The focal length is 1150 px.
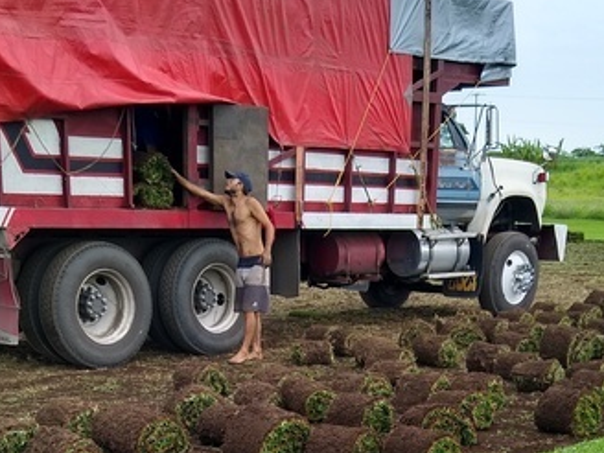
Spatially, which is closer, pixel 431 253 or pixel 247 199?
pixel 247 199

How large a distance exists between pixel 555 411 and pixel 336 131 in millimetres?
5696

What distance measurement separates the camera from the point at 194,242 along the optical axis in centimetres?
1157

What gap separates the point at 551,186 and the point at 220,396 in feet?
192

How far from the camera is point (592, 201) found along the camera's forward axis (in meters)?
52.5

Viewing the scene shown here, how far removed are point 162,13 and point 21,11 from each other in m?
1.52

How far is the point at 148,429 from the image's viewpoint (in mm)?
7001

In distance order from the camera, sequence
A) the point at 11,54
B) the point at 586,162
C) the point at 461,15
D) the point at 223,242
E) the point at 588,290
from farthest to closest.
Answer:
1. the point at 586,162
2. the point at 588,290
3. the point at 461,15
4. the point at 223,242
5. the point at 11,54

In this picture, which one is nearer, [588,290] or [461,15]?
[461,15]

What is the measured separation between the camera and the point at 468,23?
14.3 meters

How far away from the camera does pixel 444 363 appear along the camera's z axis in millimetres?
10656

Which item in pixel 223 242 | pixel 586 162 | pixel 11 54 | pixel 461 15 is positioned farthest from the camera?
pixel 586 162

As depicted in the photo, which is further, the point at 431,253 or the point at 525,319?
the point at 431,253

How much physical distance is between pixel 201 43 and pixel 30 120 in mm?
2076

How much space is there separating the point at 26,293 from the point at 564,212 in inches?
1625

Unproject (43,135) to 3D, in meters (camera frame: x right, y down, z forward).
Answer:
(-2.25, -0.79, 10.18)

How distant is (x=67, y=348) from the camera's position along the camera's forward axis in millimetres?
10437

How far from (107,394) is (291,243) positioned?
361cm

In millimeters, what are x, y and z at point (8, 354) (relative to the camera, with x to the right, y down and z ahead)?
(-2936, 1281, 11575)

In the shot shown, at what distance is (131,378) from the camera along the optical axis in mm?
10261

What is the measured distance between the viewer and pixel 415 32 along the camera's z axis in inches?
539

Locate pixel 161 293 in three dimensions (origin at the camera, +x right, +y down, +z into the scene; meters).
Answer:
(-1.39, 0.66, 11.39)

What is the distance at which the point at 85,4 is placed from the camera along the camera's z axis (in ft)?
33.9
